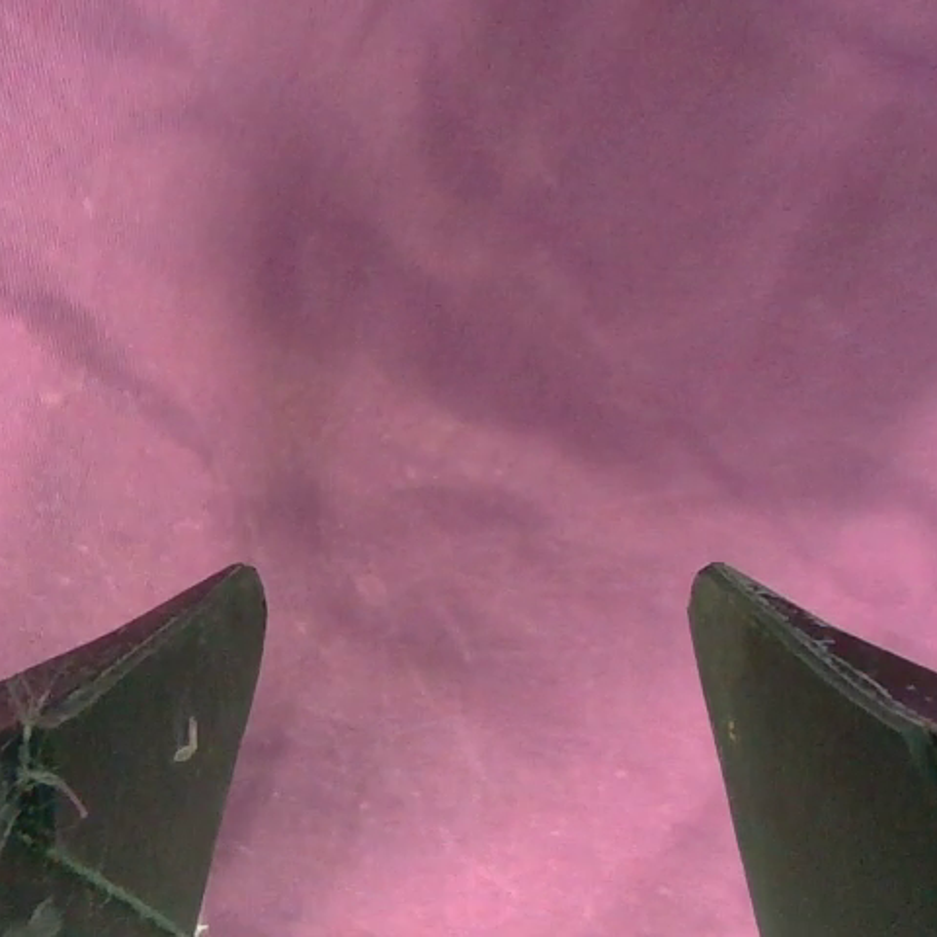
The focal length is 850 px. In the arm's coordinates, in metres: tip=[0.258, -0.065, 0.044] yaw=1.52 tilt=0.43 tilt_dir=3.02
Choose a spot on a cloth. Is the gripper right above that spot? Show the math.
Cloth: pixel (487, 307)
Spot straight below the gripper: (470, 469)
Error right in the picture ≈ 0.004 m
Error up in the picture ≈ 0.037 m
Picture right, in the arm's axes = (cos(yaw), sin(yaw)) = (cos(1.52), sin(1.52)) = (0.051, 0.999)
Picture up, in the arm's axes = (-sin(yaw), cos(yaw)) = (-0.999, 0.051)
Move = error right × picture right + error up × picture up = 0.004 × (0.051, 0.999) + 0.037 × (-0.999, 0.051) = (-0.037, 0.006) m
Target = tip + move = (0.258, -0.065) + (-0.037, 0.006) = (0.221, -0.059) m
Distance to move = √((-0.037)² + 0.006²) = 0.037 m
Lined up (within 0.02 m)? 0.037 ≥ 0.02, so no
